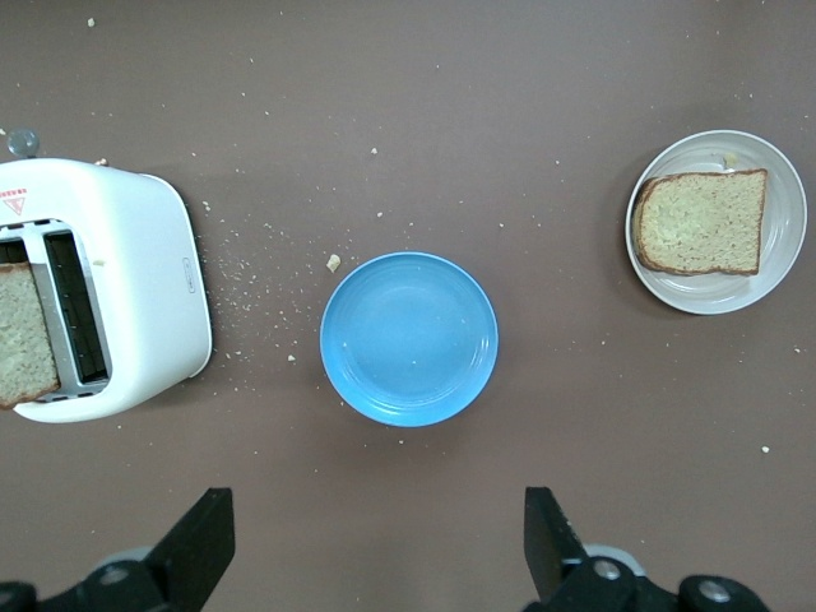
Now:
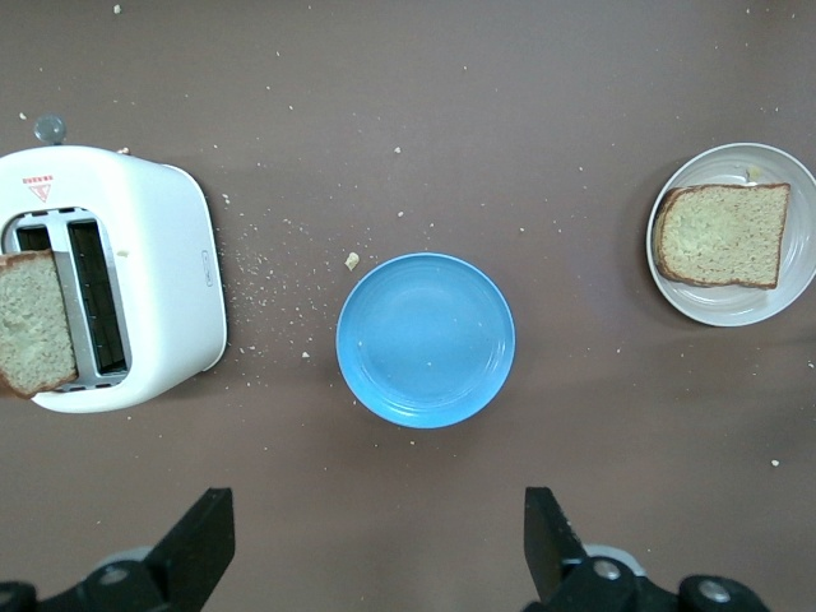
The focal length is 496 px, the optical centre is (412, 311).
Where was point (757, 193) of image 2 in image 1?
[735, 179]
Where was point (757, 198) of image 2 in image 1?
[735, 184]
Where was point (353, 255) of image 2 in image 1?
[335, 257]
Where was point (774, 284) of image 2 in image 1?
[756, 270]
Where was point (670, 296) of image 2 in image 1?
[651, 286]
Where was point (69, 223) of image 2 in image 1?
[45, 235]
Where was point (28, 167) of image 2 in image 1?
[3, 181]
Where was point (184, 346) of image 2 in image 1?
[166, 352]
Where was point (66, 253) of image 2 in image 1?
[44, 264]
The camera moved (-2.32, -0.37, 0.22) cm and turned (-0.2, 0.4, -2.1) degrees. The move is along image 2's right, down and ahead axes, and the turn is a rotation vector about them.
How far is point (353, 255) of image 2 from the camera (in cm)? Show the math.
Same point in image 1: (335, 257)
Lens distortion: small
Corrected for the turn = (335, 257) rotated by (0.2, -0.4, 2.1) degrees = (333, 252)
Disparity in x = 333 - 353 = -20 px
Pixels from centre = 333 - 412 = -79 px
Depth = (focal length × move right - pixels from centre × move ahead) / disparity = (496 × (-2.32) - (-79) × 0.22) / (-20) = (-1150.72 - (-17.38)) / (-20) = -1133.34 / (-20) = 56.7 cm
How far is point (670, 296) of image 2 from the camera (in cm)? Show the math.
Same point in image 1: (651, 286)
Lens distortion: small
Corrected for the turn = (651, 286) rotated by (0.2, -0.4, 2.1) degrees = (648, 293)
Disparity in x = 648 - 670 = -22 px
Pixels from centre = 648 - 412 = 236 px
Depth = (focal length × move right - pixels from centre × move ahead) / disparity = (496 × (-2.32) - 236 × 0.22) / (-22) = (-1150.72 - 51.92) / (-22) = -1202.64 / (-22) = 54.7 cm
